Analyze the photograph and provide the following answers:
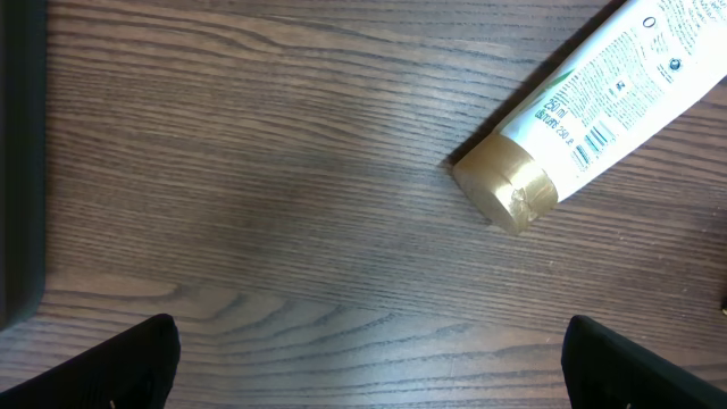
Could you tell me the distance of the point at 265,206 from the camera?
22.3cm

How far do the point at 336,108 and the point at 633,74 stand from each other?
14.9 cm

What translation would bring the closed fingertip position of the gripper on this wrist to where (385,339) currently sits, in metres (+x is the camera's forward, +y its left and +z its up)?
(0.140, -0.014, -0.051)

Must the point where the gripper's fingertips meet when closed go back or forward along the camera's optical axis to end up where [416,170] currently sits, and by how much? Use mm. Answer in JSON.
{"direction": "forward", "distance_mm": 122}

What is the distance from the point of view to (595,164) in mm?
172

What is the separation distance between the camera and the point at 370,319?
23.3 cm

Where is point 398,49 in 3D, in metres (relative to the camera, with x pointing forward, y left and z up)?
(0.206, -0.018, 0.088)

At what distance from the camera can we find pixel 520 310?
230 mm

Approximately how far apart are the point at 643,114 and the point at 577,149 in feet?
0.131

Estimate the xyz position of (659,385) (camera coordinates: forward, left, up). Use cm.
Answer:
(6.1, -4.9, -3.0)

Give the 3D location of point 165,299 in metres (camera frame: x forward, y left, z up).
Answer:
(0.235, 0.128, -0.060)

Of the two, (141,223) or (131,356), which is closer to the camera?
(131,356)

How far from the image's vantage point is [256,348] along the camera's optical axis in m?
0.239

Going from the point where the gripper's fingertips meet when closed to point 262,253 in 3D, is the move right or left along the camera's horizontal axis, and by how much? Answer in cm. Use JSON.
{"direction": "left", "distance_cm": 6.2}

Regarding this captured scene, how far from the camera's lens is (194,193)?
223 millimetres

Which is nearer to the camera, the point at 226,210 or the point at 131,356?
the point at 131,356

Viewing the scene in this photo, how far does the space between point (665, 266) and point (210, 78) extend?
0.963 feet

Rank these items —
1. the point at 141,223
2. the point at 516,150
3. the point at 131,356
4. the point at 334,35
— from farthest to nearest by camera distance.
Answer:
the point at 141,223
the point at 334,35
the point at 516,150
the point at 131,356

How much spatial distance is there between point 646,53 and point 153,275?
29.7 cm

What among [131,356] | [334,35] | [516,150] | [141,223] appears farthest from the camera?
[141,223]

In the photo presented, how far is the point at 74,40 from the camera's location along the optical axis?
0.210 m

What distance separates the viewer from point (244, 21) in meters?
0.206

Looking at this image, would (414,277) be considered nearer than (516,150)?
No

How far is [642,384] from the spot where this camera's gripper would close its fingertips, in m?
0.059

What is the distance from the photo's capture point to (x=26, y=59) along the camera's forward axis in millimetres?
201

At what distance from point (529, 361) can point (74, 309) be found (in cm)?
29.7

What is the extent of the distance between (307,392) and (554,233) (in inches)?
7.38
